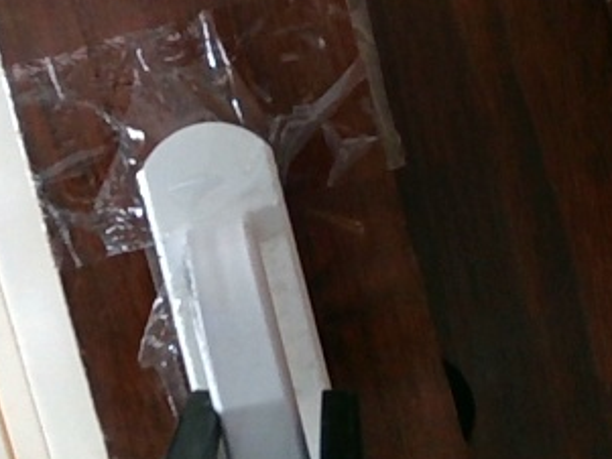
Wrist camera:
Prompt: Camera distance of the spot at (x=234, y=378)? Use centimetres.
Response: Looks like 14.8 centimetres.

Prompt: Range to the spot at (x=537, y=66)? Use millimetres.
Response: Somewhere near 271 millimetres.

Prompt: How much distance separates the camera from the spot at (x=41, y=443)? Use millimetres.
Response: Around 283 millimetres.

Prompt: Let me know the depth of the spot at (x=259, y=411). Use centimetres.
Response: Its depth is about 14.8 centimetres.

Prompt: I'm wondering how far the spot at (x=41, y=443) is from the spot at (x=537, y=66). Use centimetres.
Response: Best guess: 21.7 centimetres.

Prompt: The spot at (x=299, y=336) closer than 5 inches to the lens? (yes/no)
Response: No

